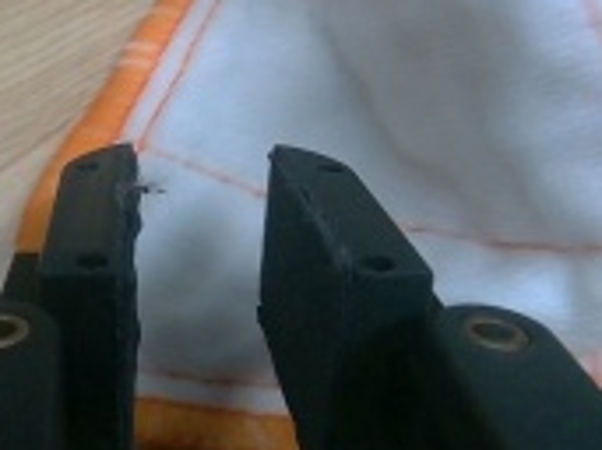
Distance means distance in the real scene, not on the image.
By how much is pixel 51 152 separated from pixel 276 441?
59 millimetres

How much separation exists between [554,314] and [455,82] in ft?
0.110

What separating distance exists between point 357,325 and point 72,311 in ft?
0.090

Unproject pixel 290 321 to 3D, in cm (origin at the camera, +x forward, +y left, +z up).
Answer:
(8.9, 0.2, -1.1)

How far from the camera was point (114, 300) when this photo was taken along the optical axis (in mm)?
73

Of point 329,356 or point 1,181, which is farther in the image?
point 1,181

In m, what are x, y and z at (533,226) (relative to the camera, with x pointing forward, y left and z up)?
(0.109, -0.029, 0.000)

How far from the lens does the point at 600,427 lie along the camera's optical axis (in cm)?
6.5

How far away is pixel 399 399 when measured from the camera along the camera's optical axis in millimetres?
79

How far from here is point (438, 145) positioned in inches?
4.49

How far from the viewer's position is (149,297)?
0.369 feet

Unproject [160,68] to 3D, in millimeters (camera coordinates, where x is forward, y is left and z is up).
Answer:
(135, 25, 28)

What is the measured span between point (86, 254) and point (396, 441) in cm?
3.6

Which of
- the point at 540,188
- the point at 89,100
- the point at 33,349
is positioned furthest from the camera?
the point at 89,100

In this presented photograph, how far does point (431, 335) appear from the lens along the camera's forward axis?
0.244ft

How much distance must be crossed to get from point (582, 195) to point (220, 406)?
56mm

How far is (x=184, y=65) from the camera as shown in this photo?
13.6cm

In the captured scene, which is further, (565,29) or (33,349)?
(565,29)

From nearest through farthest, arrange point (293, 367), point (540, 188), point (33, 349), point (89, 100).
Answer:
1. point (33, 349)
2. point (293, 367)
3. point (540, 188)
4. point (89, 100)

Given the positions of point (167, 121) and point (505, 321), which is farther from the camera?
point (167, 121)

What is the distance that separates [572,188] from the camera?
10.8cm

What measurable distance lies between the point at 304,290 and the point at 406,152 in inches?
1.59

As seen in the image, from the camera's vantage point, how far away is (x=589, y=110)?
10.9 cm
